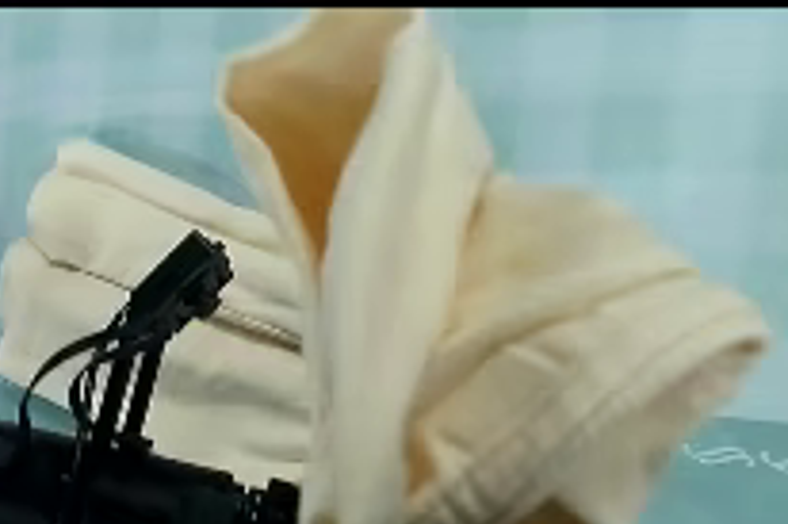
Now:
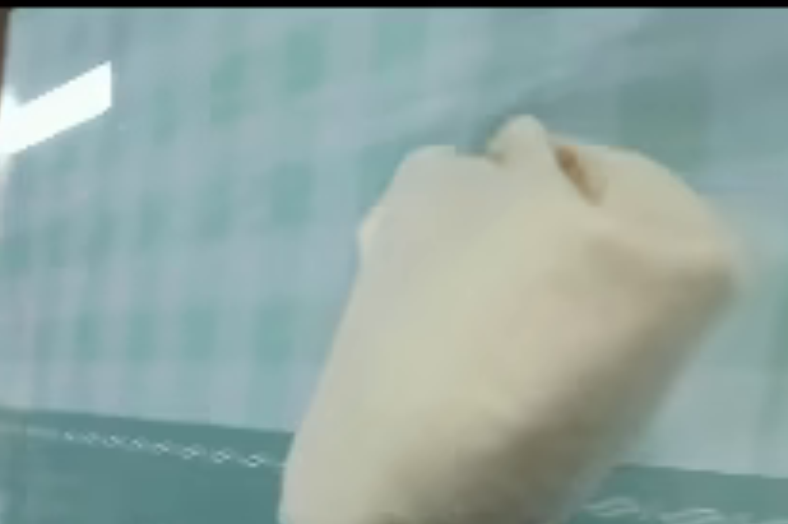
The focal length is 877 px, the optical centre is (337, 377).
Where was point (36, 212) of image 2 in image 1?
out of view
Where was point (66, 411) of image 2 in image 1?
out of view
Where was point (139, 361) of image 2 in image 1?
out of view
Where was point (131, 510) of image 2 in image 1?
out of view
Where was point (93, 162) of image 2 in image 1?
out of view
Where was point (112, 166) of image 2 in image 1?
out of view
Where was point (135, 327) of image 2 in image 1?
out of view
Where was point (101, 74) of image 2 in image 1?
out of view
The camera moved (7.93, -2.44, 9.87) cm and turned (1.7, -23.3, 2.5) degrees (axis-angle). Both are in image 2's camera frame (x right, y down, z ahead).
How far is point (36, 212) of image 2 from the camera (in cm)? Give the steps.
In image 1: out of view, so can't triangulate
Depth ≈ 78.0 cm
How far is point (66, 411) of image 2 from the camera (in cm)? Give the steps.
In image 1: out of view, so can't triangulate
Depth ≈ 71.5 cm
